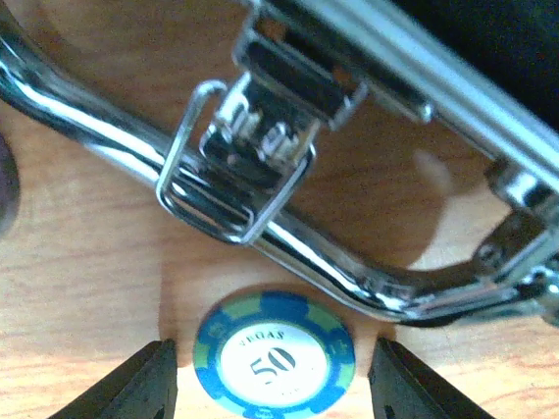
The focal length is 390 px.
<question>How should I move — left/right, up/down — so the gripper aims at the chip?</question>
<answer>right: 0.000 meters and up: 0.003 meters</answer>
